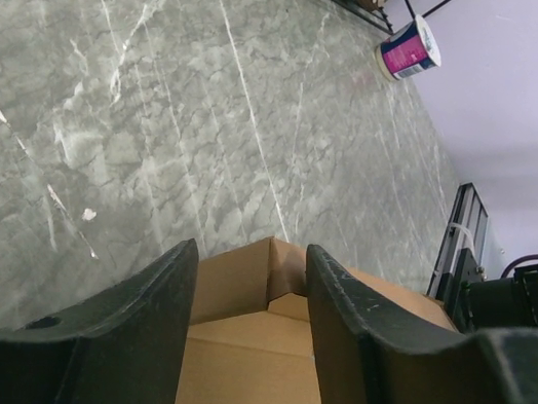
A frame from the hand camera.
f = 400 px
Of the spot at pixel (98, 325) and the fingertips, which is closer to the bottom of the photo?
the spot at pixel (98, 325)
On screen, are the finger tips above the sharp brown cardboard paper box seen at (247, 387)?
yes
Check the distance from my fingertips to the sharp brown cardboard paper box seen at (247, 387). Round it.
11 centimeters
